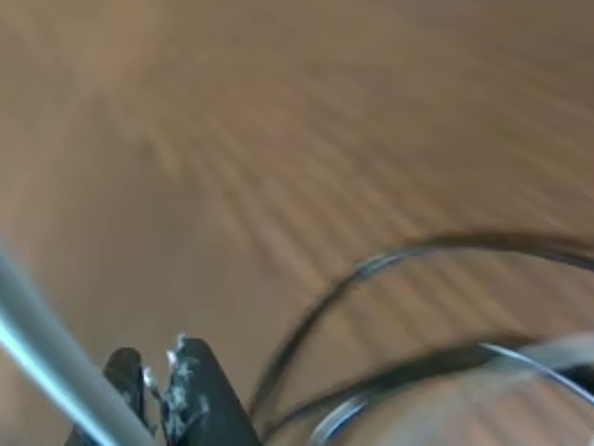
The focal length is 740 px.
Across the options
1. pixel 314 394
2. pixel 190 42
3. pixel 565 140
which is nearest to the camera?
pixel 565 140

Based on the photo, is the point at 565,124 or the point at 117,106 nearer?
the point at 565,124

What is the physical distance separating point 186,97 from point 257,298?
153 mm

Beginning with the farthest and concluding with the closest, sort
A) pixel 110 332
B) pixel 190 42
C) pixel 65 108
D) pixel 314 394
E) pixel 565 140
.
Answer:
1. pixel 65 108
2. pixel 190 42
3. pixel 110 332
4. pixel 314 394
5. pixel 565 140

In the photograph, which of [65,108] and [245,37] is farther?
[65,108]

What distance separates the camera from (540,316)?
302 millimetres

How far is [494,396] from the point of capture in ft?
0.992

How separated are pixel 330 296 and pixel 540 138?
112 mm

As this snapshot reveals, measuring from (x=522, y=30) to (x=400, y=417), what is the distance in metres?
0.173

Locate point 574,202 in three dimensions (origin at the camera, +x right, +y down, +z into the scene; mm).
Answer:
(102, -9, 308)

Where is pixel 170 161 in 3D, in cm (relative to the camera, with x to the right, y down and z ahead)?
(-7.9, -3.8, 45.5)

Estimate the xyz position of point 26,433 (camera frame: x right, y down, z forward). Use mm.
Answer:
(-169, 132, 453)

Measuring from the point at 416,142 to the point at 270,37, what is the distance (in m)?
0.129

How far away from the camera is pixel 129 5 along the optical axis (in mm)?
544

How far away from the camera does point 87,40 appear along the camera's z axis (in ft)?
1.855

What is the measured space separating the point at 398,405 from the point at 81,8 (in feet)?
1.397

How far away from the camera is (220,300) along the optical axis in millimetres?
395

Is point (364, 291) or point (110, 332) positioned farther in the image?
point (110, 332)

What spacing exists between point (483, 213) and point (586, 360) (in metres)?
0.068

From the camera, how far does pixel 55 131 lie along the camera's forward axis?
54.8 centimetres

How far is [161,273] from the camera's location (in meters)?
0.427

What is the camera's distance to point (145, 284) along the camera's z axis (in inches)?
17.02

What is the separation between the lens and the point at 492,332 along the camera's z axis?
31.0cm
